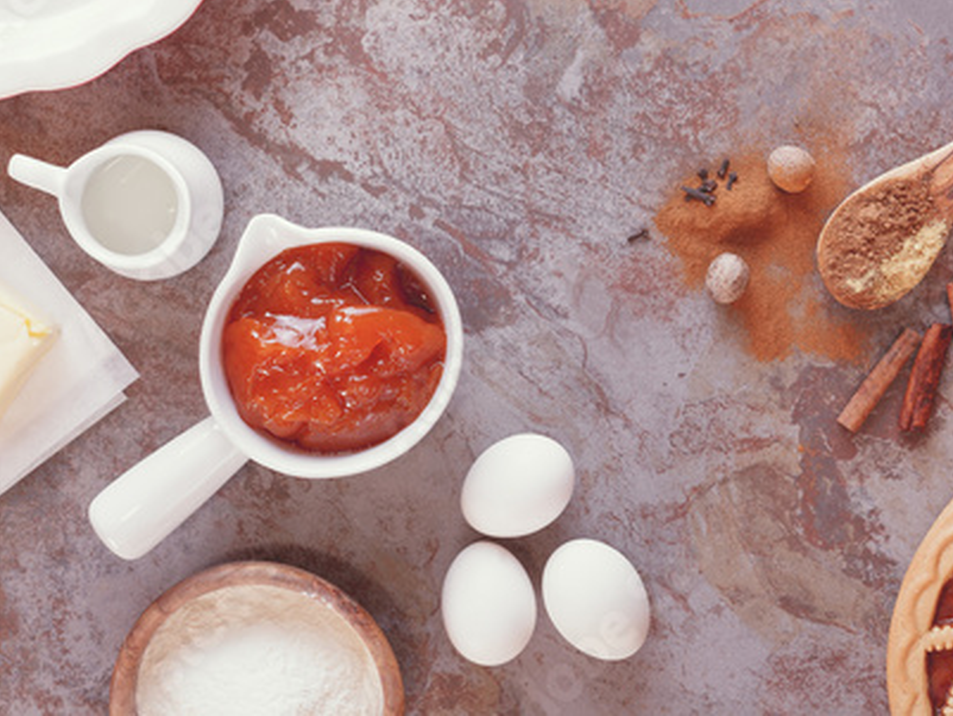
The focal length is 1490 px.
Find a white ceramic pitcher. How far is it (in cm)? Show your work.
Position in the image: (136, 203)
Edge pixels: (8, 170), (219, 222)
Size in pixels = √((219 - 8)² + (222 - 170)²) = 217 px
Physical size ≈ 9.8 cm
Depth = focal length × physical size / size in pixels = 1490 × 9.8 / 217 = 67.3 cm
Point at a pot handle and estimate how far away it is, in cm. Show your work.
Position in the image: (165, 488)
Edge pixels: (103, 538), (226, 438)
Size in pixels = √((226 - 103)² + (538 - 438)²) = 159 px
Physical size ≈ 6.7 cm
Depth = focal length × physical size / size in pixels = 1490 × 6.7 / 159 = 62.8 cm
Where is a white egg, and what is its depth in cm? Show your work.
Position in the image: (488, 605)
Edge pixels: (481, 541), (495, 664)
Size in pixels = √((495 - 481)² + (664 - 541)²) = 124 px
Physical size ≈ 5.5 cm
Depth = focal length × physical size / size in pixels = 1490 × 5.5 / 124 = 66.1 cm
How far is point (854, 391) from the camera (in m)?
0.713
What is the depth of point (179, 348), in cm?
70.5
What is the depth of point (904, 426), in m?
0.711
